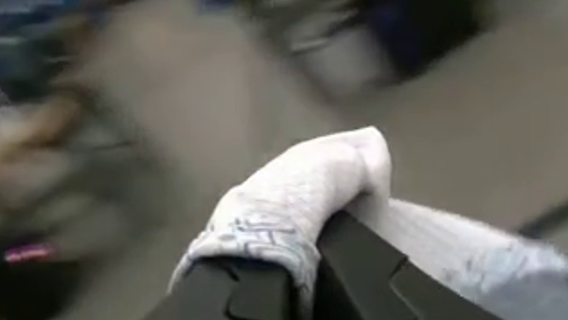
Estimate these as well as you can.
Give the range difference of the spot at <534, 101> relative to the pale cloth seen at <288, 211>. (Unit: centimetres)
Answer: Approximately 219.6 cm.
